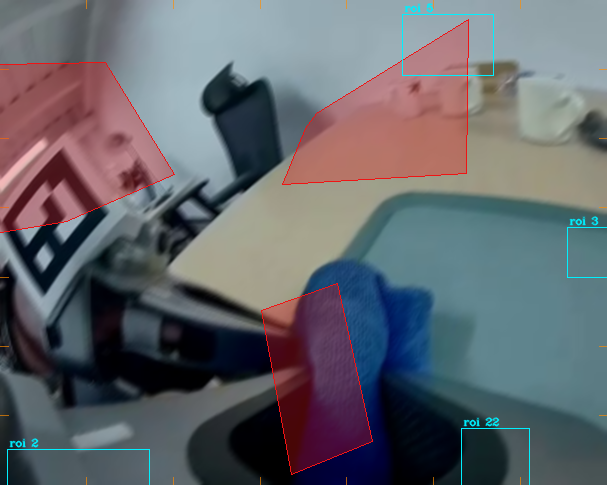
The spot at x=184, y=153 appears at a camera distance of 188 cm.
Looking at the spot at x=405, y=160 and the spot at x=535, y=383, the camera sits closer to the spot at x=535, y=383.
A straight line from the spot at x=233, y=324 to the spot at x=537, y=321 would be 18 cm long.
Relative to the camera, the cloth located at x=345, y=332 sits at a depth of 9 cm.
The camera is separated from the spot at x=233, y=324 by 12 cm.
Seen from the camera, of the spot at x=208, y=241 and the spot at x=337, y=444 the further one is the spot at x=208, y=241.
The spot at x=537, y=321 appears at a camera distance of 8 cm.
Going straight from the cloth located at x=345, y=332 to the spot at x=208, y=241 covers 38 cm.
